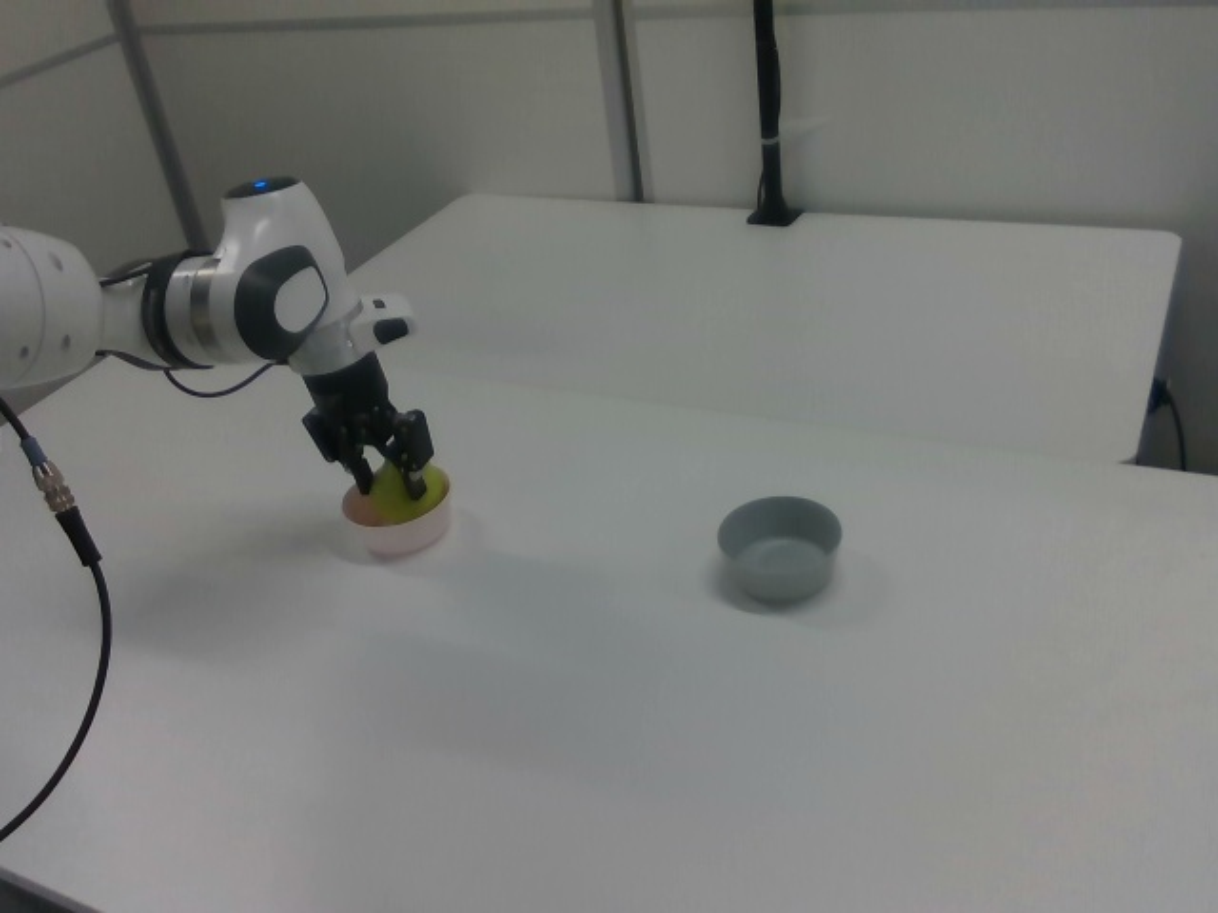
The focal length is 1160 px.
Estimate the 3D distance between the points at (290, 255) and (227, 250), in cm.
5.2
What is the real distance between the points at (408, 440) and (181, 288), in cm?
26.8
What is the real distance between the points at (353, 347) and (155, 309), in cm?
18.3
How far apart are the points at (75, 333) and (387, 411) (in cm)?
40.5
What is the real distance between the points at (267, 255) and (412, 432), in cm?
23.7
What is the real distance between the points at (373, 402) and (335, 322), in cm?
9.7
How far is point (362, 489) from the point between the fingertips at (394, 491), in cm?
3.6
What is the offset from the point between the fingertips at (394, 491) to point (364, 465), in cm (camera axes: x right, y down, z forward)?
-3.3, -2.9, 0.3
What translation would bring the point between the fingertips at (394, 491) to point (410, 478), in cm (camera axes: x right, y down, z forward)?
2.3, -1.5, -3.7
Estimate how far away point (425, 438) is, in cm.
117.2
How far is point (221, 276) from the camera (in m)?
0.973
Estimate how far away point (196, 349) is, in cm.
99.7
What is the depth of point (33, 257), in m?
0.760
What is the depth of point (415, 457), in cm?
116.6
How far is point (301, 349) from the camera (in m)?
1.087
